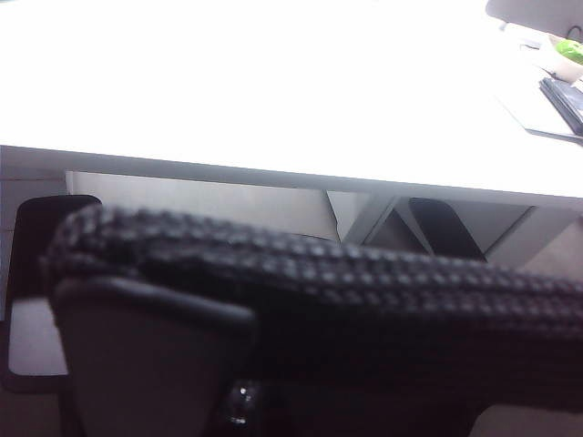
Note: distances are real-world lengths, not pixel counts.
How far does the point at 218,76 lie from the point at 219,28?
138 millimetres

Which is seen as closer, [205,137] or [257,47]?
[205,137]

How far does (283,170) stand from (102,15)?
33.6 centimetres

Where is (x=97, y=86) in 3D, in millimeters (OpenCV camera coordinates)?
(-214, -141, 440)

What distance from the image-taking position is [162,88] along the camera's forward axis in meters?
0.474

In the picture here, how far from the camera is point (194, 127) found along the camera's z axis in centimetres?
44.6

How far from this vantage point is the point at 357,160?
1.645 ft

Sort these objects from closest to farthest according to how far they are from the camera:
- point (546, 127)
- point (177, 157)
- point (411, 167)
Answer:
point (177, 157)
point (411, 167)
point (546, 127)

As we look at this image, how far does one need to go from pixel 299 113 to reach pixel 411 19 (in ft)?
1.979

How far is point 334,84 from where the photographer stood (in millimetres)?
620

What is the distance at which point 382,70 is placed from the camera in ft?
2.324

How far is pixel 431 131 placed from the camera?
0.612 metres

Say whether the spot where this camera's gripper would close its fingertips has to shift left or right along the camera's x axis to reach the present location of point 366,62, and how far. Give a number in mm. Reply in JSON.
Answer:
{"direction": "right", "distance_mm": 125}

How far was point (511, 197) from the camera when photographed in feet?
1.901

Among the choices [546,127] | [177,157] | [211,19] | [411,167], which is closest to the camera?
[177,157]

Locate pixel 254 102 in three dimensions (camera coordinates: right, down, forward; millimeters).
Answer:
(-56, -147, 517)

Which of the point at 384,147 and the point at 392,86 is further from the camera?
the point at 392,86

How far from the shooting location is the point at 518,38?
1.140 m

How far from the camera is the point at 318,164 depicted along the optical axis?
47.2 centimetres

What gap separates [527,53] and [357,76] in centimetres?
65.9

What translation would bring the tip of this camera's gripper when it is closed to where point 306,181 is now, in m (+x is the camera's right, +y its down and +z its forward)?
(0.017, -0.080, 0.363)

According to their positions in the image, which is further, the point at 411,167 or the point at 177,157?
the point at 411,167

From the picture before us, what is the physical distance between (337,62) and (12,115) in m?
0.468

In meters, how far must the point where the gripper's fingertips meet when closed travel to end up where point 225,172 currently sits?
0.348

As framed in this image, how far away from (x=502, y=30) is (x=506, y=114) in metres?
0.556

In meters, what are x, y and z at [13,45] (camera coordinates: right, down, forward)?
(-0.306, -0.186, 0.441)
